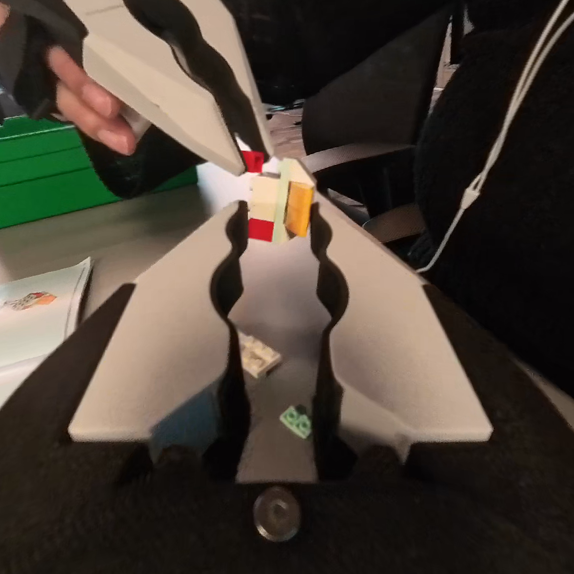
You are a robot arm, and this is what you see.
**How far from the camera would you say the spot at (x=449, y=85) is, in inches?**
9.9 in.

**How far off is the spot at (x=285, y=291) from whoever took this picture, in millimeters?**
290 mm.

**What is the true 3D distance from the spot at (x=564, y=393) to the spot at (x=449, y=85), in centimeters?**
19.5 cm.

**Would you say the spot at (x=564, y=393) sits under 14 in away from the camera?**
Yes.

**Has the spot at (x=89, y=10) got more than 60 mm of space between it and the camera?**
Yes.

